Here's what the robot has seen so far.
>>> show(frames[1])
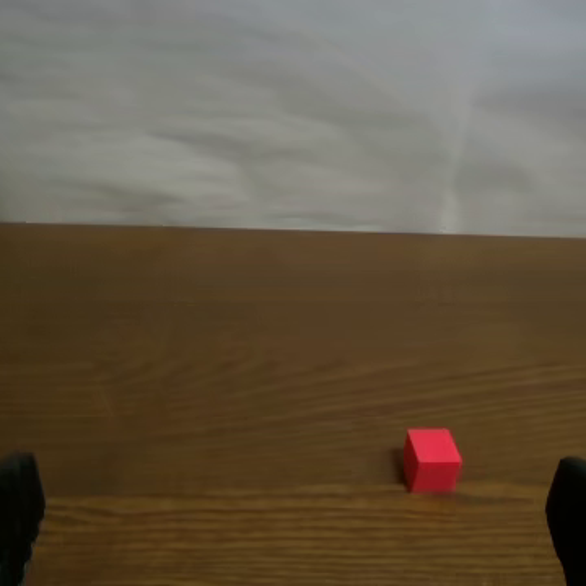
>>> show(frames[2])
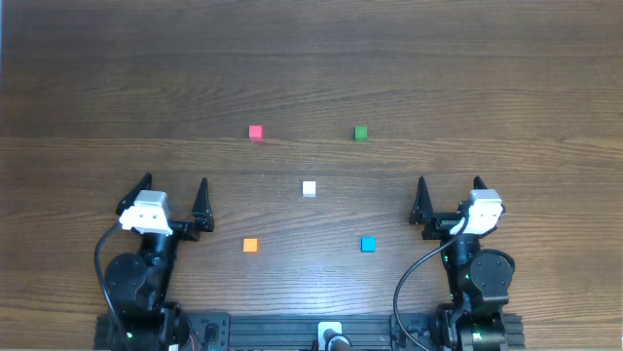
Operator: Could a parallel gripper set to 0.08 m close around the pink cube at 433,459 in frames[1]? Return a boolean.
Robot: True
